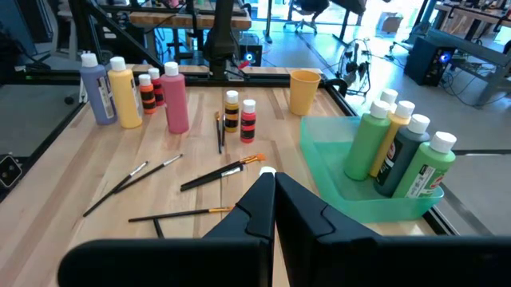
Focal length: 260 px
Q: Which way would a fan aimed from the green paint bottle at x=433, y=159 at the blue bottle at x=93, y=72 push the air, right or left as seen by the camera?
A: Left.
Q: To approach the white cap at x=442, y=143, should a gripper at the image's centre head left or right in the picture?
A: Right.
Q: With y growing downward, would a filter keeping objects whose y is smaller than the y of the white cap at x=442, y=143 keep the blue bottle at x=93, y=72?
A: Yes.
Q: If pixels are streamed from the bottom row upward, does the green paint bottle at x=433, y=159 arrive before the blue bottle at x=93, y=72?
A: Yes.
Q: Suppose you skip the white cap at x=442, y=143 except when it is farther from the camera than the blue bottle at x=93, y=72. Do you skip the white cap at x=442, y=143?
A: Yes.
